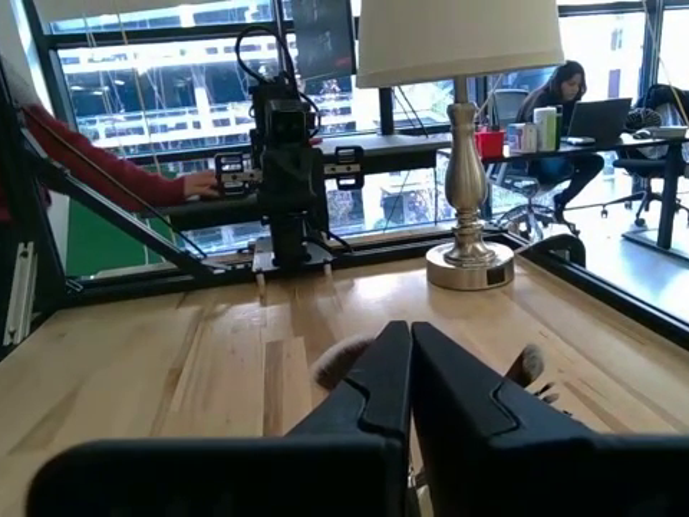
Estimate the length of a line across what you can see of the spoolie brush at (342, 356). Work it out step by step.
Real size ≈ 3.6 cm
Opposite edges: (316, 383), (364, 335)
Apparent size = √((364 - 316)² + (383 - 335)²) = 68 px
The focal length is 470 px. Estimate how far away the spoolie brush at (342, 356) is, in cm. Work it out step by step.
Distance = focal length × real size / apparent size = 470 × 3.6 / 68 = 24.9 cm
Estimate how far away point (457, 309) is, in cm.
58.7
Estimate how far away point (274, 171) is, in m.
0.569
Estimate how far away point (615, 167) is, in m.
3.950
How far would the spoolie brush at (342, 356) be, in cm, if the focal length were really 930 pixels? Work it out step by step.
Distance = focal length × real size / apparent size = 930 × 3.6 / 68 = 49.2 cm
